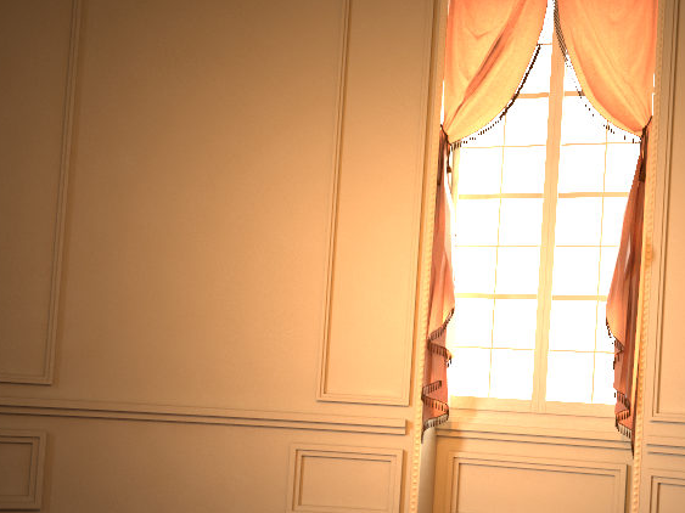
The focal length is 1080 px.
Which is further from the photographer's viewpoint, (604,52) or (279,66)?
(279,66)

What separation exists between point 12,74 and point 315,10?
70.9 inches

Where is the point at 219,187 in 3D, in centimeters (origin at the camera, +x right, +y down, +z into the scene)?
(-73, -41, 674)

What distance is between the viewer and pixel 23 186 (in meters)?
6.47

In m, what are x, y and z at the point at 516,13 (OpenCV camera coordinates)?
(1.04, -1.45, 6.53)

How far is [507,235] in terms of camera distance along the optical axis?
6.61 m

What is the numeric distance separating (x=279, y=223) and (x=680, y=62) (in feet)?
8.35

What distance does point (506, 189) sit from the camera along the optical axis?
262 inches

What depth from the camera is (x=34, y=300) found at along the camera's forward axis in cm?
642

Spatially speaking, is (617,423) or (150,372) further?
(150,372)

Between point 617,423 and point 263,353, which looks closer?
point 617,423

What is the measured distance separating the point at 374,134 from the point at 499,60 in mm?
882

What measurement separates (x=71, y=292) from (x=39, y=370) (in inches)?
18.9

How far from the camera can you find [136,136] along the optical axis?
22.0 ft

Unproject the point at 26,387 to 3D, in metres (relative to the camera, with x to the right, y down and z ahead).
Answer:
(-1.78, 0.75, 6.35)

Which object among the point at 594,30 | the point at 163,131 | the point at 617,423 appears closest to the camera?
the point at 617,423

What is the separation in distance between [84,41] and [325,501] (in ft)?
10.00

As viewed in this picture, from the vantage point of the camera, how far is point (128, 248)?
6.61m

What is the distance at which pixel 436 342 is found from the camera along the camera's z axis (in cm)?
636

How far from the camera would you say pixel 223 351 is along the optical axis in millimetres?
6617

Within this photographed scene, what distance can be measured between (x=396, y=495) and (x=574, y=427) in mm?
1143

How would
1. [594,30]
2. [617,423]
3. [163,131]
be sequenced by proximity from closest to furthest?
[617,423], [594,30], [163,131]

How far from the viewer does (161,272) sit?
663cm
